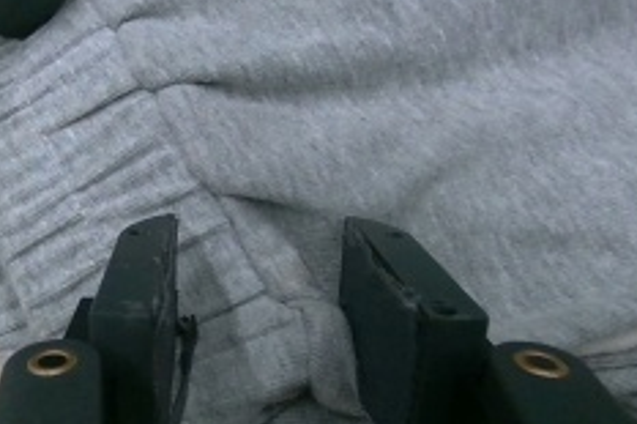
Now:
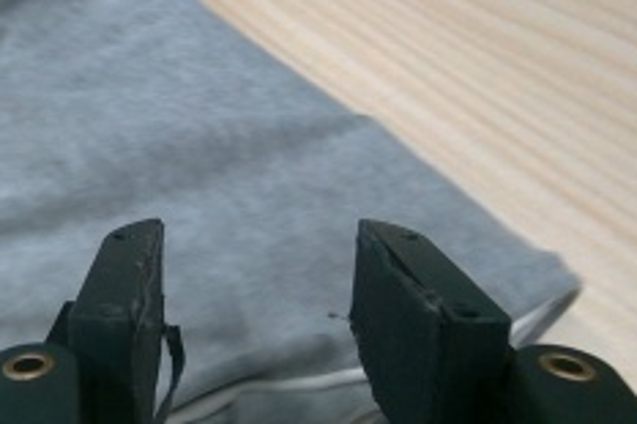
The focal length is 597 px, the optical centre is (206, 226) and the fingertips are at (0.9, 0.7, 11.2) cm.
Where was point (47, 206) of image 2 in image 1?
[370, 58]
